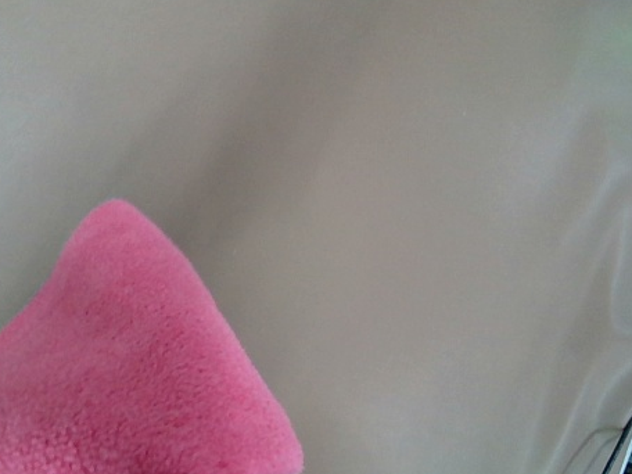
Operator: What depth does the camera see the point at (595, 180) at?
(1) 52.4 inches
(2) 28.2 inches
Robot: 2
Operator: What depth does the camera see the point at (13, 71) at?
(1) 13.6 inches
(2) 21.9 inches
(3) 8.5 inches
(4) 5.3 inches
Robot: 1
Operator: What depth does the camera see the point at (47, 67) at?
(1) 39.0 inches
(2) 64.8 inches
(3) 23.4 inches
(4) 14.1 inches
Robot: 4
Operator: What depth does the camera see the point at (481, 297) at?
(1) 49.1 inches
(2) 34.2 inches
(3) 23.8 inches
Robot: 3
Operator: What depth does the camera see the point at (628, 146) at?
(1) 7.6 inches
(2) 29.8 inches
(3) 15.0 inches
(4) 58.9 inches
Robot: 2
